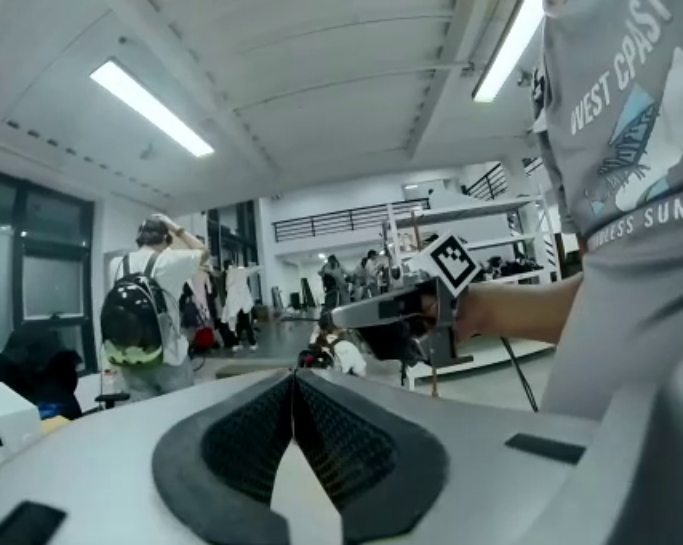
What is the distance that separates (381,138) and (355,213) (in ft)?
9.577

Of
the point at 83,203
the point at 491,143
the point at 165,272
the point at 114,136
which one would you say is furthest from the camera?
the point at 491,143

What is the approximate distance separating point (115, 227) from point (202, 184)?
1.422m

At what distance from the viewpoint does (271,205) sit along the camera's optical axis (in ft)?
18.134

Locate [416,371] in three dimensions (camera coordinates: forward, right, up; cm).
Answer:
(259.0, 83.7, -107.8)

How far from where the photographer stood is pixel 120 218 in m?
2.330

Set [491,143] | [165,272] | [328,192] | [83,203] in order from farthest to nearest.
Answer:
[328,192] > [491,143] > [83,203] > [165,272]

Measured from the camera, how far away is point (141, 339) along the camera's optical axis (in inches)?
33.29

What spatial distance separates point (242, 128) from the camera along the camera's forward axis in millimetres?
2043

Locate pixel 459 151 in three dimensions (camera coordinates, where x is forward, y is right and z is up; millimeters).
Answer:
(3155, 1742, 1685)

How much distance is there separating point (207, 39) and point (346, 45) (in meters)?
1.004

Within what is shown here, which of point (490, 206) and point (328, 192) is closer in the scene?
point (490, 206)

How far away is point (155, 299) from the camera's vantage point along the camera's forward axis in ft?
3.227

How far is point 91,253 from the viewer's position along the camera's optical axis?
203.1 cm

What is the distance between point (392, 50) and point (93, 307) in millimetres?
4119

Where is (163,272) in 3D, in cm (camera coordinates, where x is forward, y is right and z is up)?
(106.8, -93.3, -1.3)

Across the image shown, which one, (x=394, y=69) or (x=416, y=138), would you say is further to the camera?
(x=416, y=138)

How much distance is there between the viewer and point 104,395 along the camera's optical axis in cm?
101.7

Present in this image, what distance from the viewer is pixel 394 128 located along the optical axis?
2.665 m

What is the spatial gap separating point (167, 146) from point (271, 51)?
1.625 metres

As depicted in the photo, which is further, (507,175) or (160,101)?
(507,175)

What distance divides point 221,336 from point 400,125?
14.019ft

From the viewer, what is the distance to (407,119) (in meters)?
2.487
